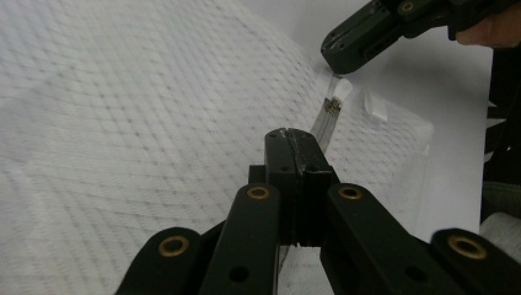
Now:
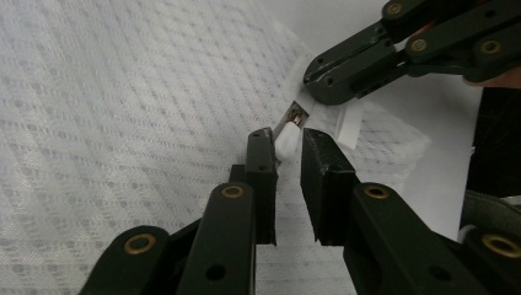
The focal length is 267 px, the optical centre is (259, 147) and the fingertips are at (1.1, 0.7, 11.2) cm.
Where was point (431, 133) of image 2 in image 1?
[445, 112]
